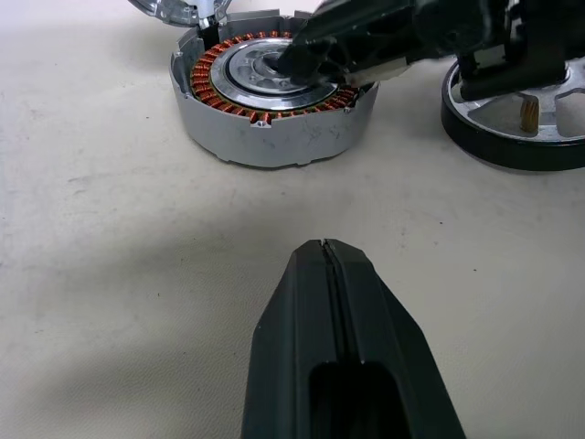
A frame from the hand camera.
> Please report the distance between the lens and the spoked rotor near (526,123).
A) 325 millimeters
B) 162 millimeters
B)
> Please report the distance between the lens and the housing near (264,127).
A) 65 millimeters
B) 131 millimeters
B)
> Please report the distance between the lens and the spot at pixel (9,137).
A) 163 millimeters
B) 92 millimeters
A)
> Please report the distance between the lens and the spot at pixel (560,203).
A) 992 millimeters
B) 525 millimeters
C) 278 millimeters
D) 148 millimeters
D)
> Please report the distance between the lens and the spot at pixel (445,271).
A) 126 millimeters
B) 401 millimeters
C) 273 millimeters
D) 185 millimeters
A)
